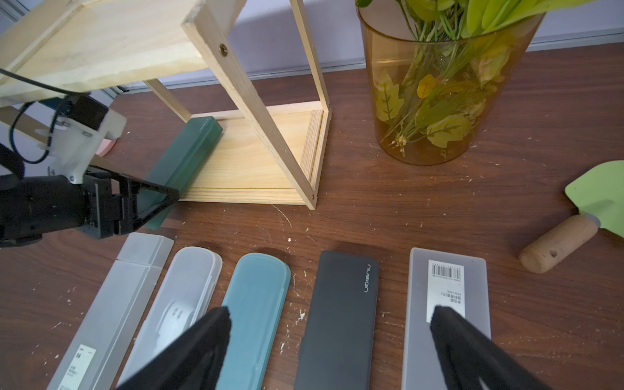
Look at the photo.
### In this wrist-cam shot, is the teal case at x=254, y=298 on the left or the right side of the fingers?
left

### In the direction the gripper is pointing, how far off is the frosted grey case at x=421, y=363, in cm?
approximately 5.2 cm

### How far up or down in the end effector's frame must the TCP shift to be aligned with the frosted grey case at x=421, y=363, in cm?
12.8 cm down

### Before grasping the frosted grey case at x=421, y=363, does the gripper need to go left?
no

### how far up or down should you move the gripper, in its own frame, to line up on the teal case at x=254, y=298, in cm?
14.0 cm down

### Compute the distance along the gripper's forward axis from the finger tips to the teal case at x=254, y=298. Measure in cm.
approximately 12.6 cm

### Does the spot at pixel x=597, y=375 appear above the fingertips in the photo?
no

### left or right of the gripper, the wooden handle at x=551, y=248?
right

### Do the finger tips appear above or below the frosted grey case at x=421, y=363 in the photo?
above

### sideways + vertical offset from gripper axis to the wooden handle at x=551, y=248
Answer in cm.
21.5 cm right, then 4.5 cm down

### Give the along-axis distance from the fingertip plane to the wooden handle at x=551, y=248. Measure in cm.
approximately 10.1 cm

